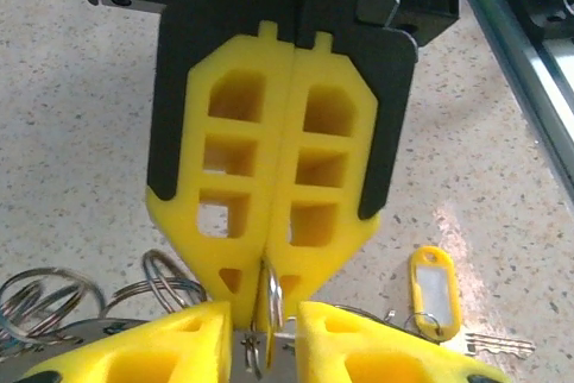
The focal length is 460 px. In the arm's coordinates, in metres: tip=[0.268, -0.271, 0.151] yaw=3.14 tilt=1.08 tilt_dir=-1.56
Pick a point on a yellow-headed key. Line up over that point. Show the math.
Yellow-headed key: pixel (433, 288)
Where the gripper would land: (263, 328)
Gap right in the image ≈ 0.081 m
Gap up in the image ≈ 0.055 m
Image right, in the arm's axes = (cos(yaw), sin(yaw)) = (cos(3.14), sin(3.14)) = (-1.000, 0.002)
Image up, in the arm's axes = (-sin(yaw), cos(yaw)) = (-0.002, -1.000)
Move = gap right × image right + gap up × image up = 0.081 × (-1.000, 0.002) + 0.055 × (-0.002, -1.000) = (-0.081, -0.055) m
Target = tip + move = (0.268, -0.271) + (-0.081, -0.055) = (0.187, -0.326) m
Distance to move = √((-0.081)² + (-0.055)²) = 0.098 m
Lined up to begin with (within 0.02 m)? 0.098 ≥ 0.02, so no
